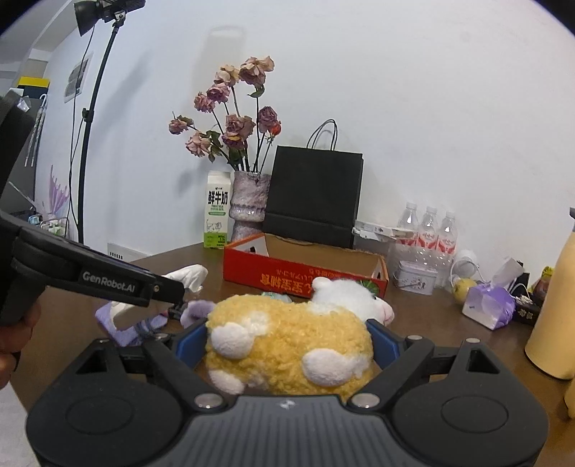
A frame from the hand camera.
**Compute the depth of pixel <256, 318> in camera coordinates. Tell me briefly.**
Around 122 mm.

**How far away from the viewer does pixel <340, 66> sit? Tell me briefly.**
Somewhere near 708 mm.

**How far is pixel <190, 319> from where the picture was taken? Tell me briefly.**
316 mm or so.

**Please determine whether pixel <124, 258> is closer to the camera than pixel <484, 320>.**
Nope.

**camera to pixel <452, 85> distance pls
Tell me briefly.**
597 mm.

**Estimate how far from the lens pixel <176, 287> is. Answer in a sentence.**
The depth is 172 mm.

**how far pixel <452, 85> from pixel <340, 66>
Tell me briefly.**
378 mm or so.

